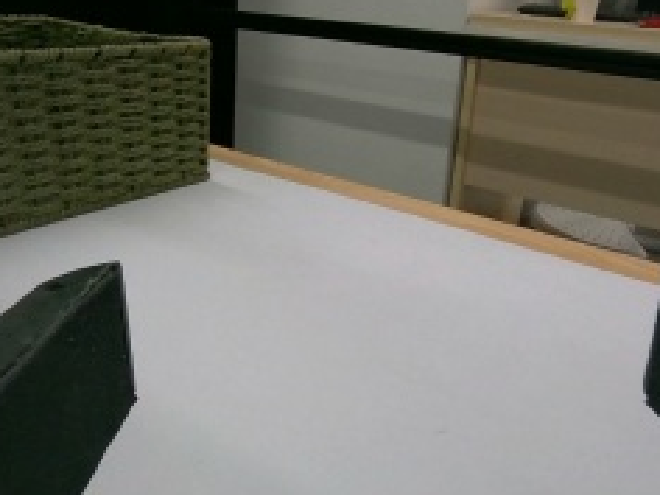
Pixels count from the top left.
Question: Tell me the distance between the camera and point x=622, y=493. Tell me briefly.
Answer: The range from the camera to point x=622, y=493 is 0.22 m.

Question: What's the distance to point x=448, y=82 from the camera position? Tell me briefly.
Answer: Judging by eye, point x=448, y=82 is 1.37 m from the camera.

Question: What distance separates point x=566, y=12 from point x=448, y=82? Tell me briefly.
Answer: The Euclidean distance from point x=566, y=12 to point x=448, y=82 measures 0.28 m.

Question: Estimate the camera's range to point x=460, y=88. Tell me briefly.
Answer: Point x=460, y=88 appears at a camera distance of 1.36 m.

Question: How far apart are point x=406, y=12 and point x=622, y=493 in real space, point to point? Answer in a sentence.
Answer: Taking depth into account, point x=406, y=12 and point x=622, y=493 are 1.32 m apart.

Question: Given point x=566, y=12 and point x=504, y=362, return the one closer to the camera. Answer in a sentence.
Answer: Of the two, point x=566, y=12 and point x=504, y=362, the one nearest the camera is point x=504, y=362.

